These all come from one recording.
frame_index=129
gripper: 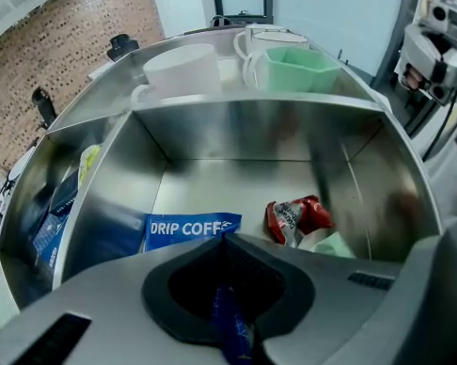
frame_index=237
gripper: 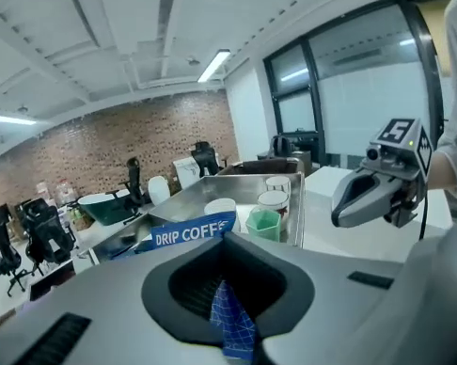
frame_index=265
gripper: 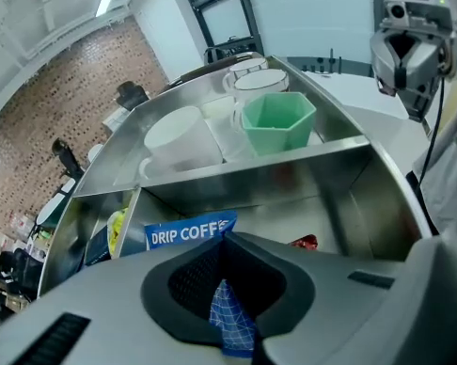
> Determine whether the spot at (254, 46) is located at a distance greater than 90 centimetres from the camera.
Yes.
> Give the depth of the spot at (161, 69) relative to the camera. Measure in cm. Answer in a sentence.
Measured from the camera, the spot at (161, 69) is 253.2 centimetres away.
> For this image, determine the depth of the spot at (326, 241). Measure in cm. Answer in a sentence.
The spot at (326, 241) sits 12.8 centimetres from the camera.
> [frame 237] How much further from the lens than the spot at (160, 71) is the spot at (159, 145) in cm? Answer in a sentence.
Measured from the camera, the spot at (159, 145) sits behind the spot at (160, 71) by 78.1 centimetres.
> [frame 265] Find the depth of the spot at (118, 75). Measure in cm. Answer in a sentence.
The spot at (118, 75) is at a depth of 188.0 centimetres.
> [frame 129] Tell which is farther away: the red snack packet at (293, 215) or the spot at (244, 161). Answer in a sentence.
Of the red snack packet at (293, 215) and the spot at (244, 161), the more distant from the viewpoint is the spot at (244, 161).
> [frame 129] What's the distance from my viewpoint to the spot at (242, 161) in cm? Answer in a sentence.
The distance between the camera and the spot at (242, 161) comes out to 14.9 centimetres.
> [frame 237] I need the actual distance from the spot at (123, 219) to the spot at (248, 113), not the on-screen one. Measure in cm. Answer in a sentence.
The straight-line distance between the spot at (123, 219) and the spot at (248, 113) is 350.1 centimetres.
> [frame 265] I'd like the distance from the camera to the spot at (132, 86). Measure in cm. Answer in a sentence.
The estimated depth of the spot at (132, 86) from the camera is 148.7 centimetres.
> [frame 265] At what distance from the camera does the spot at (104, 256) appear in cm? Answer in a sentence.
The estimated depth of the spot at (104, 256) from the camera is 17.3 centimetres.
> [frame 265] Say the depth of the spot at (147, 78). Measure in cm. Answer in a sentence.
The spot at (147, 78) has a depth from the camera of 237.4 centimetres.
